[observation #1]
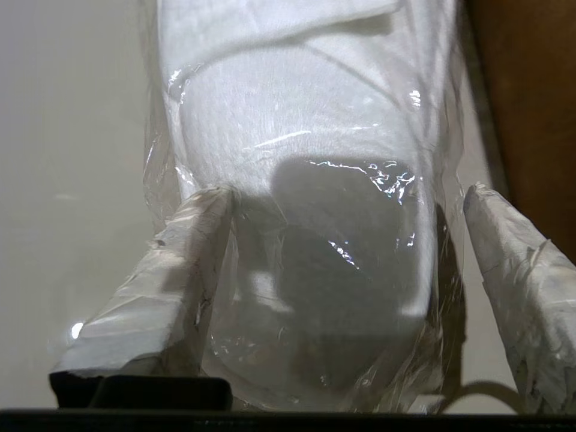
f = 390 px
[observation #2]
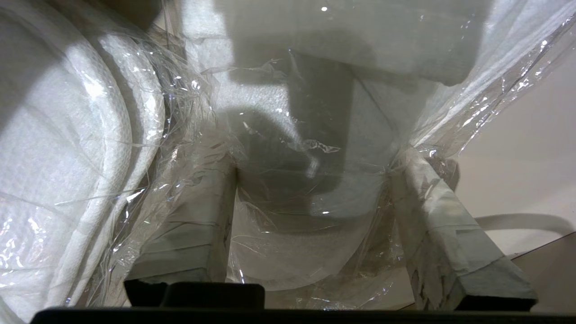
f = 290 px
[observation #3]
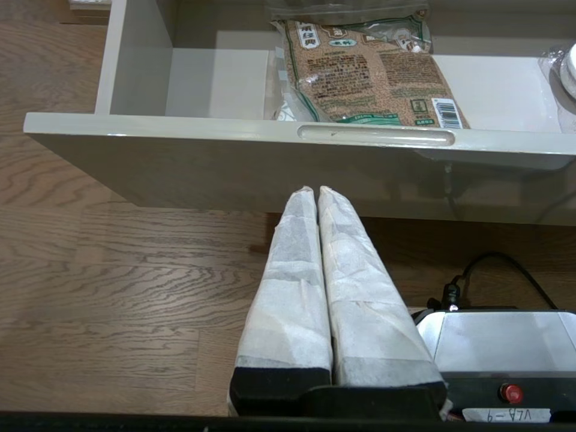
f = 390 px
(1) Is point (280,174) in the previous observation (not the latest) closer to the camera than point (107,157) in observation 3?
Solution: Yes
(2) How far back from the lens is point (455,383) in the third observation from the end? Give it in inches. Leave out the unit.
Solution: 5.8
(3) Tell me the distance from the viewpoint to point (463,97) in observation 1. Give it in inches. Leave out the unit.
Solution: 6.2
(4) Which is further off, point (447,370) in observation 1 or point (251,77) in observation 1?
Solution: point (447,370) in observation 1
